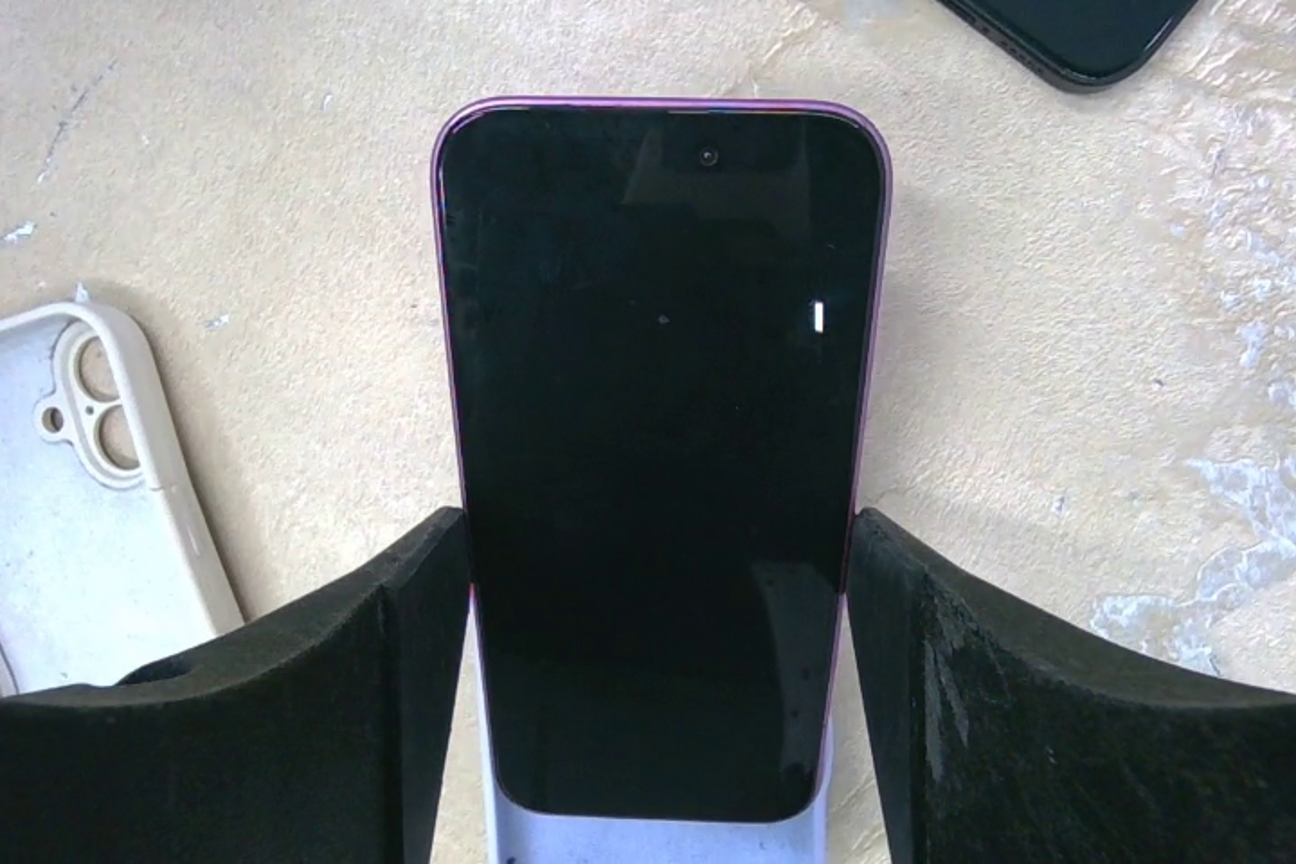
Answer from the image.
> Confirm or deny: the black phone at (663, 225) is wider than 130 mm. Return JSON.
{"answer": false}
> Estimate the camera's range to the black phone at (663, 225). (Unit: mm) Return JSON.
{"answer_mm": 121}
